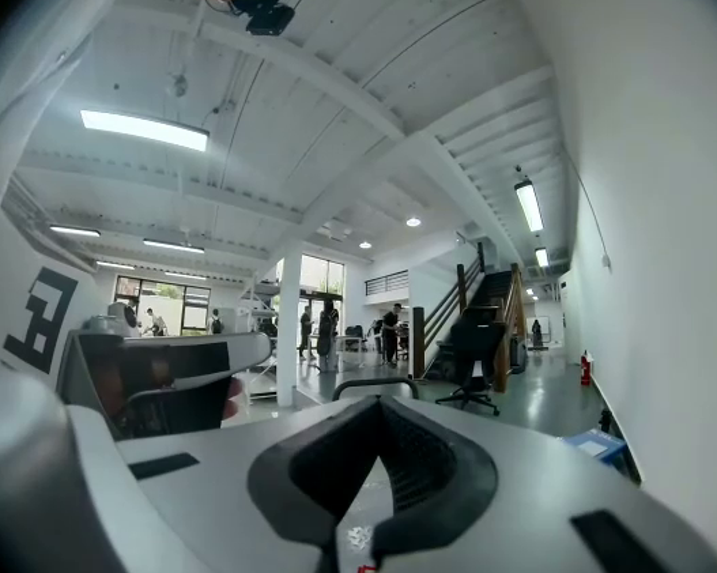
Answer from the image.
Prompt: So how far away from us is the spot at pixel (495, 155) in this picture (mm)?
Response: 1657 millimeters

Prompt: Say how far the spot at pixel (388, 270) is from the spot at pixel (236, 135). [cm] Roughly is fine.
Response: 306 centimeters

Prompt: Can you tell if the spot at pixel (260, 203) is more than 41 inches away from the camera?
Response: Yes

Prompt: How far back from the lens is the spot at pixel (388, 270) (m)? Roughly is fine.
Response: 3.85 meters

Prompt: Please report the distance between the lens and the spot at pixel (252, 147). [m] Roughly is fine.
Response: 1.81 meters

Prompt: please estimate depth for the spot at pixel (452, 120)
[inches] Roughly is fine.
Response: 52 inches

